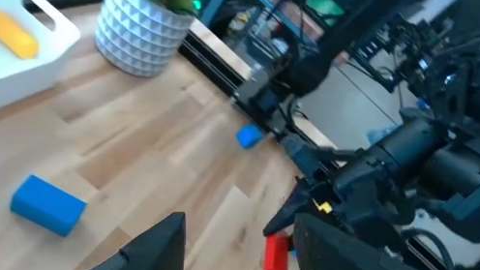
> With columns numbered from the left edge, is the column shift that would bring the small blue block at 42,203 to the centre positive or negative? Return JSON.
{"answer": "positive"}
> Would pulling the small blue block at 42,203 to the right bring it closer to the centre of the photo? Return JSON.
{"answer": "yes"}
